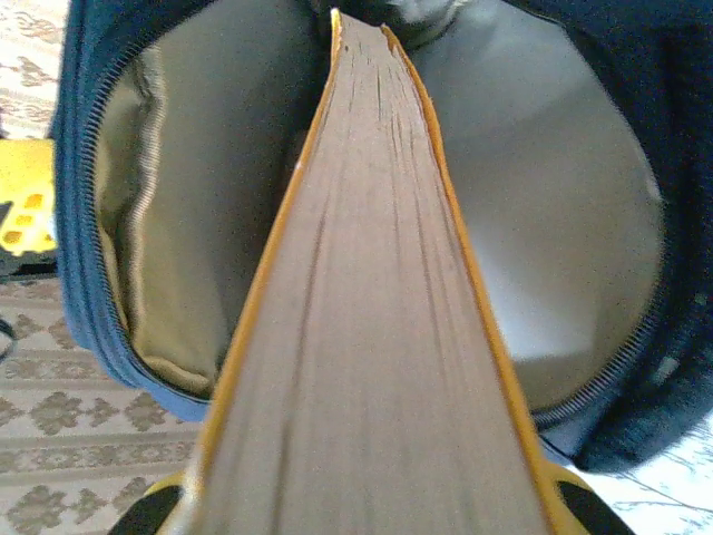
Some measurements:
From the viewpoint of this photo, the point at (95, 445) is 0.711 meters away.
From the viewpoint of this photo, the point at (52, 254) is 0.254 meters away.
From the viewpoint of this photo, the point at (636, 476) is 0.216 meters away.
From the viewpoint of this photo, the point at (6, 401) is 0.680 meters away.
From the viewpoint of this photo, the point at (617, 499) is 0.223 meters away.
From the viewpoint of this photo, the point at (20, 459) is 0.658 meters away.
